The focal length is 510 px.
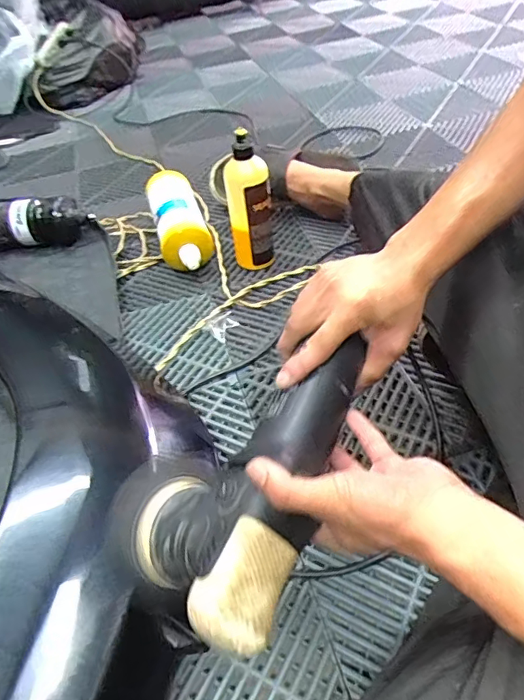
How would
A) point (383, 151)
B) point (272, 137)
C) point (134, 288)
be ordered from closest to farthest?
point (134, 288)
point (383, 151)
point (272, 137)

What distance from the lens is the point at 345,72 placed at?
1414 mm

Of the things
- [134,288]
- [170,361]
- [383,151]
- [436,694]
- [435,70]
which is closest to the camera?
[436,694]

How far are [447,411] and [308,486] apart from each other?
0.329m

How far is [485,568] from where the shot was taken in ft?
0.888

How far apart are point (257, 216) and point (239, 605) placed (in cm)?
56.6

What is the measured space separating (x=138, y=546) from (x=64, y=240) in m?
0.674

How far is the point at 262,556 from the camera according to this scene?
0.332 metres

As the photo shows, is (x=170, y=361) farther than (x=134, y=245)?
No

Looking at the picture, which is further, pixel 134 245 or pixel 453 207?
pixel 134 245

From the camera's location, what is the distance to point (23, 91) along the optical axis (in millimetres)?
1474

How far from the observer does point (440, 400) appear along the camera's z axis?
602 mm

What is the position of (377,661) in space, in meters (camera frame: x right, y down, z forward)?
(0.097, 0.261, 0.427)

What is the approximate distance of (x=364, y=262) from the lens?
0.449m

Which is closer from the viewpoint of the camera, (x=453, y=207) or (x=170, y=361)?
(x=453, y=207)

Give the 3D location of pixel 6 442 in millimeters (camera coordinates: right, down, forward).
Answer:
(-309, 112, 616)

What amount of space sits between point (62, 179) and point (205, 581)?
3.588 ft

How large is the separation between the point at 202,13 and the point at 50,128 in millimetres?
1022

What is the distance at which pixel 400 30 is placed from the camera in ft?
5.381

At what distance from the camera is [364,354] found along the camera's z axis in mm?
437

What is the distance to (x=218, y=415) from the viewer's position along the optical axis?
624 mm

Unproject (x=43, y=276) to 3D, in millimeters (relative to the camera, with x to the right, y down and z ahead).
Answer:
(-364, -122, 847)

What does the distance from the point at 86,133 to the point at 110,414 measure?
35.40 inches
